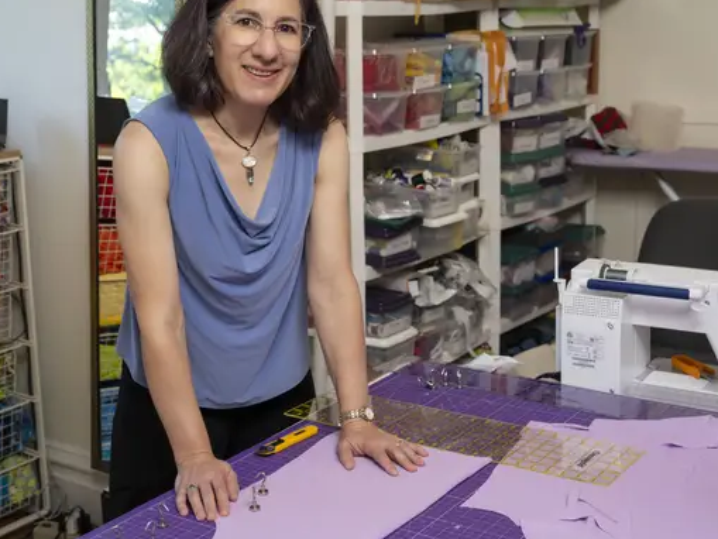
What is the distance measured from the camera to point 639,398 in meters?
1.92

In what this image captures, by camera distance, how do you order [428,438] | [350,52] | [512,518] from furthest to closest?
[350,52]
[428,438]
[512,518]

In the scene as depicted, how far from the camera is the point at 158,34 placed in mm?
2630

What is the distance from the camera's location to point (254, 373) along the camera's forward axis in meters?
1.84

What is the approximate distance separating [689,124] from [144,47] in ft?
7.06

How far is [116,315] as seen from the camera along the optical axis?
2849mm

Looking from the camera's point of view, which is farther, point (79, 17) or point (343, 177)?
point (79, 17)

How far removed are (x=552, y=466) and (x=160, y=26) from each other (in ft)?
5.00

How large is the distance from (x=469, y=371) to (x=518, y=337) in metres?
1.89

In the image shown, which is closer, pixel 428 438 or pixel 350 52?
pixel 428 438

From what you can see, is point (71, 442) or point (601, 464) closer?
point (601, 464)

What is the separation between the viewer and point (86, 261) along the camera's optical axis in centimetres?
290

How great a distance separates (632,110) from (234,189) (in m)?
2.54

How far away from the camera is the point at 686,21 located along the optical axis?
12.9 feet

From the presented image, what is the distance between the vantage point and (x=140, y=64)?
2673 millimetres

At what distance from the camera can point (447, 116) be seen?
125 inches

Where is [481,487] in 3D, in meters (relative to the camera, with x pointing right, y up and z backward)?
(0.17, -0.30, -1.54)

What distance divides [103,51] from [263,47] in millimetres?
1157

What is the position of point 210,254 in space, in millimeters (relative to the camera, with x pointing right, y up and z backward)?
(-234, 23, -1740)

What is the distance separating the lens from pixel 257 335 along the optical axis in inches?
71.6

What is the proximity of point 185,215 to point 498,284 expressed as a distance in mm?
1910

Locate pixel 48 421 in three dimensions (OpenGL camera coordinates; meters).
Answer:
(-0.88, -0.43, -3.14)

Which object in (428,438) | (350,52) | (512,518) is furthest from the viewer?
(350,52)
